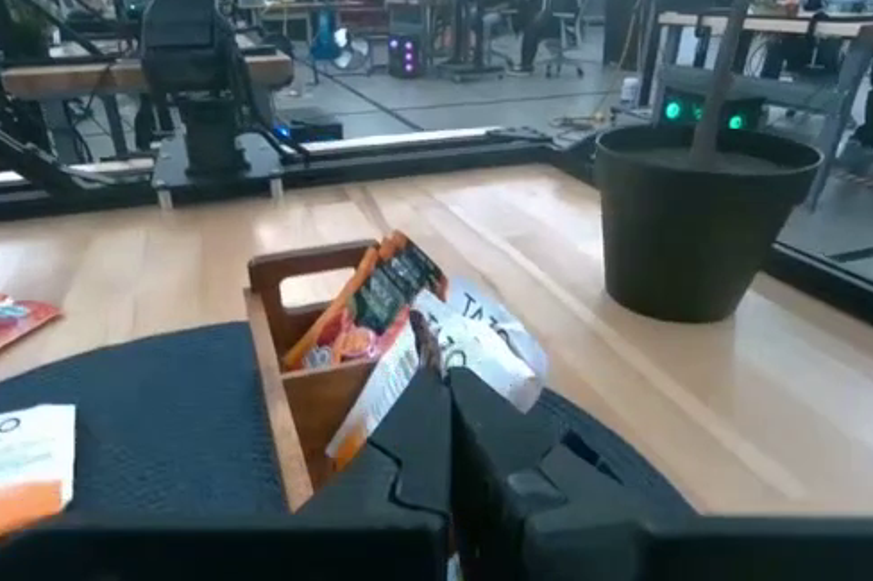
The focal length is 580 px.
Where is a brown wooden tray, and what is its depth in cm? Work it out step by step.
Location: (310, 395)
Edges: (262, 375), (368, 376)
Size in pixels = sqrt((368 - 262)^2 + (376 - 375)^2) = 106 px
Real size ≈ 4.2 cm
Distance = focal length * real size / size in pixels = 580 * 4.2 / 106 = 23.0 cm
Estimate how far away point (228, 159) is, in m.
0.577
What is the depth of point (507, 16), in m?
4.776
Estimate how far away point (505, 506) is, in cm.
6.8
